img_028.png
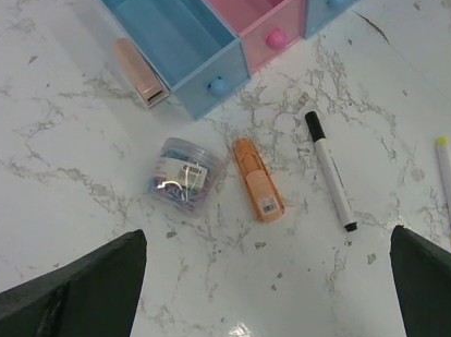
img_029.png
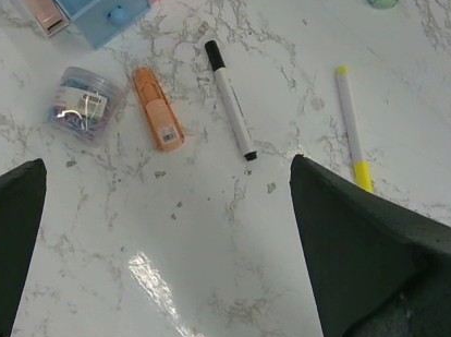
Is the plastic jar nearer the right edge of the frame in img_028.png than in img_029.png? Yes.
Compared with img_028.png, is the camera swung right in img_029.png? Yes.
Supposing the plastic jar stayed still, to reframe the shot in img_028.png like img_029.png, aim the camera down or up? Down.
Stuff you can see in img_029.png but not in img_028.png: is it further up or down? Down.
